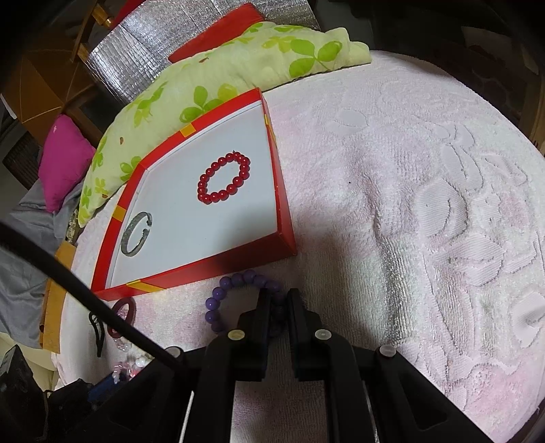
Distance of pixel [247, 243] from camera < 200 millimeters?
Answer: Yep.
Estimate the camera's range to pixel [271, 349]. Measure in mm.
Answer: 115 millimeters.
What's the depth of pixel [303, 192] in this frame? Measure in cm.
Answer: 16.8 centimeters.
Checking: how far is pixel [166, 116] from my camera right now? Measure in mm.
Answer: 316 millimeters.
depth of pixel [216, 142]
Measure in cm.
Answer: 25.7 centimeters.
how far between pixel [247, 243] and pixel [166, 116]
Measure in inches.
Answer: 14.6 inches.
